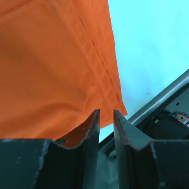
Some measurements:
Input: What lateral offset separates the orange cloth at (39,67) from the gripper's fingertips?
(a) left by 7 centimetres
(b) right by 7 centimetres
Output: a
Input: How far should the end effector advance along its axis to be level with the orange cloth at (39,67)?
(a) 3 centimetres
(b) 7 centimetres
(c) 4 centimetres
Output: c
